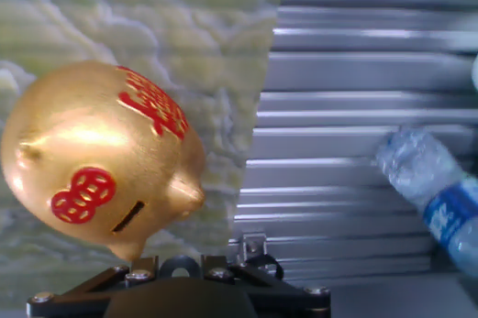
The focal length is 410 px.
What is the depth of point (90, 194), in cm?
26.5
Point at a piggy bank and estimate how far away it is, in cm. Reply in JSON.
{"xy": [104, 154], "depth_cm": 25.9}
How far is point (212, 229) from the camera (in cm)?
48.2
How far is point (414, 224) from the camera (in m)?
0.523
